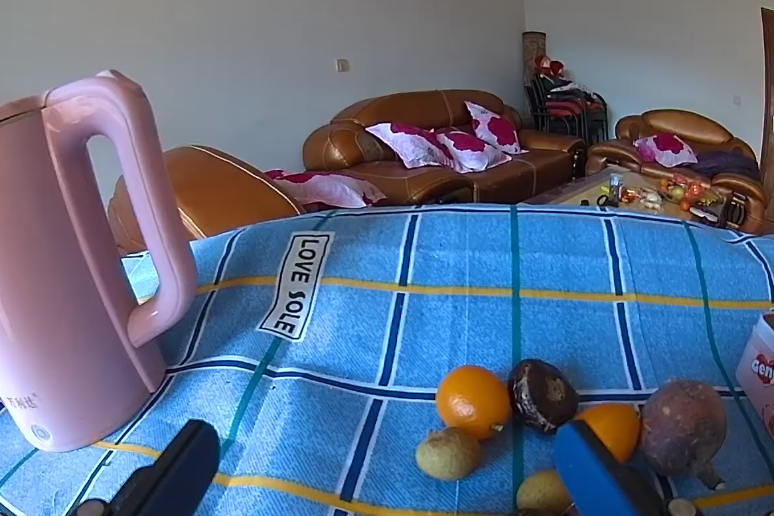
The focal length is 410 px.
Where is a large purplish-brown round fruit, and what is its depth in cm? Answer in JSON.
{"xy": [683, 428], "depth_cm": 13.8}
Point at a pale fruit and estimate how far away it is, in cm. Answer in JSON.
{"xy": [540, 491], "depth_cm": 14.5}
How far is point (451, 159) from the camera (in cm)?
217.4
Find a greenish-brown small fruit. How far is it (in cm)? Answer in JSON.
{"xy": [447, 453], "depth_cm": 16.9}
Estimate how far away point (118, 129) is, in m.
0.165
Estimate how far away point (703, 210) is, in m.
1.367
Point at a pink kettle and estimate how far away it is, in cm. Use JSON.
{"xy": [39, 279], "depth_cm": 16.4}
